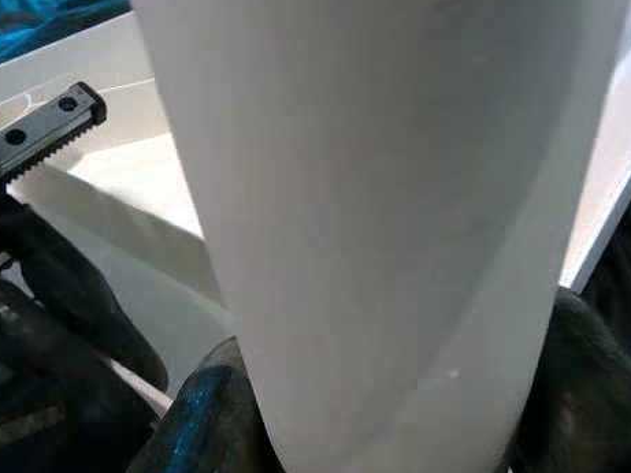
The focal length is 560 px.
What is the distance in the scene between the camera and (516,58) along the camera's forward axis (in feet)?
0.166

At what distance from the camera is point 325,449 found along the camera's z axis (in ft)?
0.204

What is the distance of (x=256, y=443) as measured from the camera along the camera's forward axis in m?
0.064

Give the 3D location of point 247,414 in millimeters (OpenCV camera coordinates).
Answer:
(-8, 21, 64)

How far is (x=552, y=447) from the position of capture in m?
0.061

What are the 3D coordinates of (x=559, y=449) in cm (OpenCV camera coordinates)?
(2.7, 2.4, 6.0)

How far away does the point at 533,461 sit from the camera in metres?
0.065

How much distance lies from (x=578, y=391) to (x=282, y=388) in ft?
0.107

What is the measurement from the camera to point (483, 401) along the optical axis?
6.0 cm

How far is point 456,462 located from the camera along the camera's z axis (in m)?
0.063

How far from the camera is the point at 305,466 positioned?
0.065 meters

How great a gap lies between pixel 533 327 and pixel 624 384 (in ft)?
0.037

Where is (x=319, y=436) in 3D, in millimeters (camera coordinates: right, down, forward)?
(0, 23, 62)

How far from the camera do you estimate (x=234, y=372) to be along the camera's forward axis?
0.222 feet

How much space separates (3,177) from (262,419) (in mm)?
124

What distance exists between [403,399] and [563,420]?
19 millimetres
